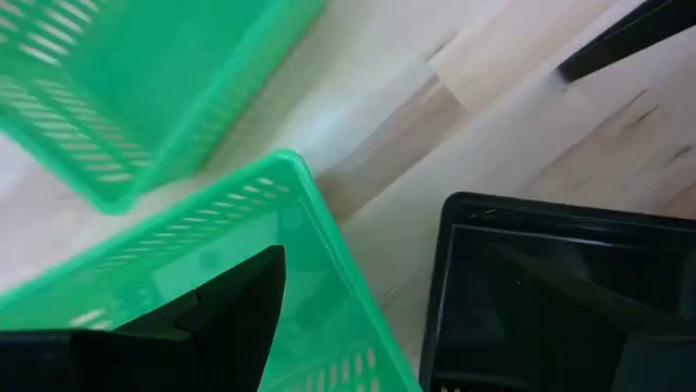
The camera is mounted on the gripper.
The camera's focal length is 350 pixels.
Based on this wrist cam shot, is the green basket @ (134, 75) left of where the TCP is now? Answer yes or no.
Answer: Yes
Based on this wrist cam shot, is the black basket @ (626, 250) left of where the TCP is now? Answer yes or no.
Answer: No
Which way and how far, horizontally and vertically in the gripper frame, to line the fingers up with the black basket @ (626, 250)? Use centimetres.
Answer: Right by 13.4 centimetres; down by 3.2 centimetres
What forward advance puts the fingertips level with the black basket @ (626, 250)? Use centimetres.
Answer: 6.6 centimetres
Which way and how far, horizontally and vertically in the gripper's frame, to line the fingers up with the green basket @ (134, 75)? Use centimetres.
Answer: Left by 12.7 centimetres; up by 5.4 centimetres
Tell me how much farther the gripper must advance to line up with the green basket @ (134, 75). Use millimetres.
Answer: 102 millimetres
